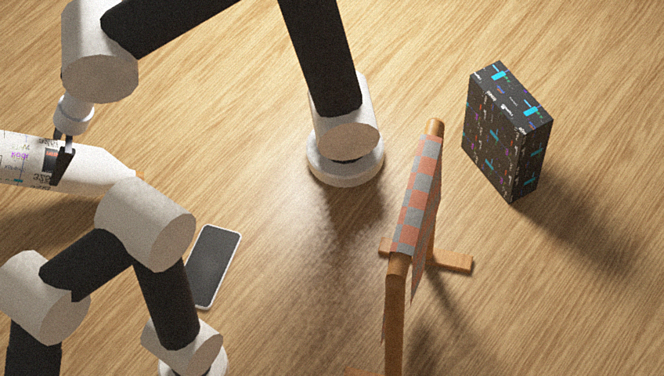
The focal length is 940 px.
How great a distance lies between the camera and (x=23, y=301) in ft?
3.763

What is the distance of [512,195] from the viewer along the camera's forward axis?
164.6cm

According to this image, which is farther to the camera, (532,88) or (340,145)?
(532,88)

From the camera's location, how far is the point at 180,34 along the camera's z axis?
4.391 feet

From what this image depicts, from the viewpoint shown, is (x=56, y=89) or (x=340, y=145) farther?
(x=56, y=89)

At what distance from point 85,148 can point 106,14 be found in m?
0.348

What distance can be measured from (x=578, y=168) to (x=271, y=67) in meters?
0.621

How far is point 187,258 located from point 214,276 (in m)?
0.061

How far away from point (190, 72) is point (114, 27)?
542mm

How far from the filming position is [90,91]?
136.5 cm

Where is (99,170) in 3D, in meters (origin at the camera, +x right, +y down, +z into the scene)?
(-0.396, -0.030, 1.608)

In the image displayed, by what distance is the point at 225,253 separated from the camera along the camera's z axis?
1.632m

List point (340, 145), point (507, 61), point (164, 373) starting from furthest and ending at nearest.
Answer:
point (507, 61) → point (340, 145) → point (164, 373)

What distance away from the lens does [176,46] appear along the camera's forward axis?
1905 mm

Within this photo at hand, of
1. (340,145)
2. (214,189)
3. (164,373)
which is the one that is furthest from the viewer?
(214,189)

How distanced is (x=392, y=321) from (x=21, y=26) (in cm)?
113.1

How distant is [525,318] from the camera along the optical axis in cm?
155.0

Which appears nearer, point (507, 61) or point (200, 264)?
point (200, 264)

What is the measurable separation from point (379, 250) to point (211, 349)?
36.0 centimetres

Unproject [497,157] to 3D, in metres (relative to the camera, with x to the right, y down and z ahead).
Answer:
(0.284, -0.053, 1.616)

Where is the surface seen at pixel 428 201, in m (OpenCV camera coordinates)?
(0.128, 0.018, 1.245)

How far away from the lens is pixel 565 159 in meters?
1.716

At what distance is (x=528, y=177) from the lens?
5.328 feet
